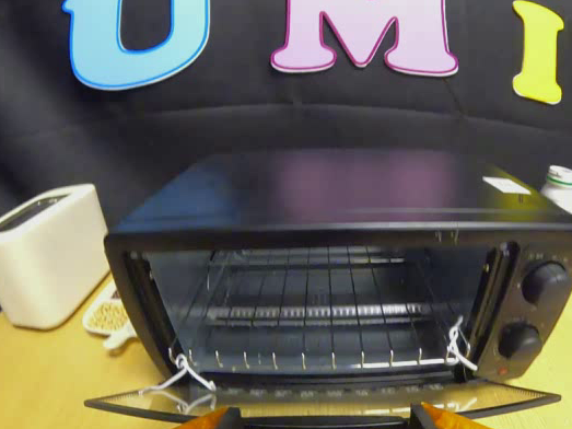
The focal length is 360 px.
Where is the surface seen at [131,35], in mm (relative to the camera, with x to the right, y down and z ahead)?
(-301, -402, 557)

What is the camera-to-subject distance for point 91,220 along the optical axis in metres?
0.498

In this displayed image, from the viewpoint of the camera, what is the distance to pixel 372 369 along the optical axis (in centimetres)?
27.5

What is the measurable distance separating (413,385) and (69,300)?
45.9 cm

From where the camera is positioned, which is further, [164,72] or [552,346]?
[164,72]

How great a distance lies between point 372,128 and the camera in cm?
65.7

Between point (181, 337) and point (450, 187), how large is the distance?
259 mm

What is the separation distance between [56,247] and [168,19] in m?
0.495

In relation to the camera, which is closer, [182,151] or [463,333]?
[463,333]

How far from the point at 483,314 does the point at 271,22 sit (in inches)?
24.75

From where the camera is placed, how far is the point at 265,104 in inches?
24.94

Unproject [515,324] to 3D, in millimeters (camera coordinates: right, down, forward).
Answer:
(178, 93, 224)

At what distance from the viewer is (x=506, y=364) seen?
0.806 feet

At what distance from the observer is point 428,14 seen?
0.564m

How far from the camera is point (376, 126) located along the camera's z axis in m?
0.656

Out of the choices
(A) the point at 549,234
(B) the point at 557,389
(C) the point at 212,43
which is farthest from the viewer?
(C) the point at 212,43

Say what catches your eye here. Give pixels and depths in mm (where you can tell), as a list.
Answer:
- white toaster (39, 255): 384 mm
- black toaster oven (340, 283)
- bare wire rack (307, 316)
- small pale dish (105, 316): 407 mm
- white bottle (558, 187): 346 mm

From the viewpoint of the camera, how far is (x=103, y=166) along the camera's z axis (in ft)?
2.128
